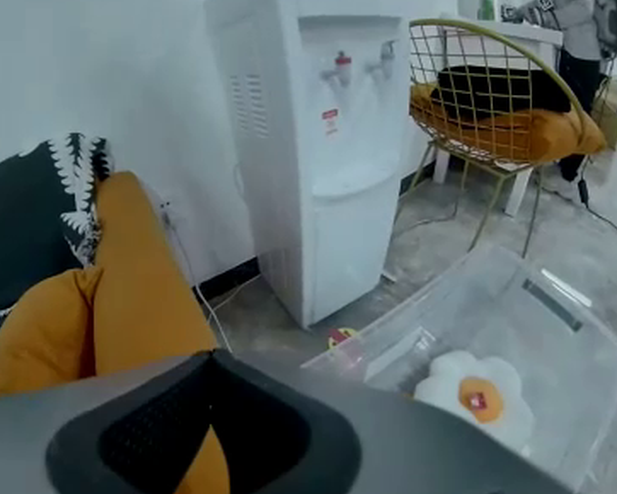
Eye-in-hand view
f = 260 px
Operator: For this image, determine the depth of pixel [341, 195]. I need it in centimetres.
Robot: 48.8cm
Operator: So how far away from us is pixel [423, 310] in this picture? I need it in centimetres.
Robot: 53.0cm
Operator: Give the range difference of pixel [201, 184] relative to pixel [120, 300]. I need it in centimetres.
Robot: 41.4cm
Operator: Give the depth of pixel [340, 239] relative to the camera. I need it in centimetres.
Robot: 59.1cm
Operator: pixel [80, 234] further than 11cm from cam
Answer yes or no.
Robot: yes
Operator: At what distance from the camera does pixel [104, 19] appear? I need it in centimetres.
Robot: 26.7cm
